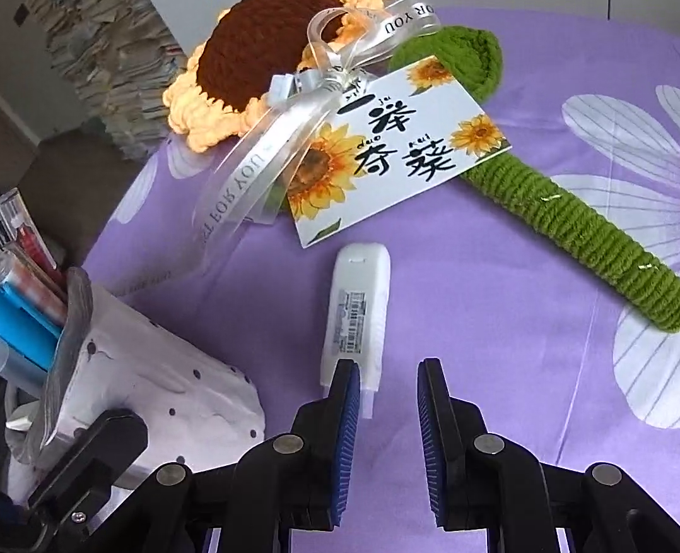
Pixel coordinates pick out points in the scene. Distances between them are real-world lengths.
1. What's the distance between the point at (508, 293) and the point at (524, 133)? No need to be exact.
approximately 102 mm
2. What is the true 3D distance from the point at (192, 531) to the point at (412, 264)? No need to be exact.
approximately 147 mm
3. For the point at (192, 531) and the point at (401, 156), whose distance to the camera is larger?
the point at (401, 156)
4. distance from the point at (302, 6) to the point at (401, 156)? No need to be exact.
approximately 158 mm
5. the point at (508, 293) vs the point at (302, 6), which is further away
the point at (302, 6)
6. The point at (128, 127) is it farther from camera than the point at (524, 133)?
yes
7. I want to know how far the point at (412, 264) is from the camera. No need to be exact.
approximately 181 mm
